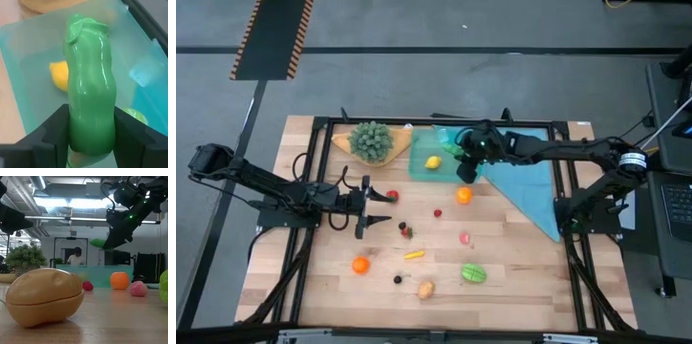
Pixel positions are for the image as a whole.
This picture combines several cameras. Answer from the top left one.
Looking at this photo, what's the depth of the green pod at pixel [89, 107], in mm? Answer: 84 millimeters.
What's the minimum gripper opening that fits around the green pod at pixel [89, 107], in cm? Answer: 2.7 centimeters.
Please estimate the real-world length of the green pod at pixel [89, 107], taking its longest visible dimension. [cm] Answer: 8.5 centimeters.
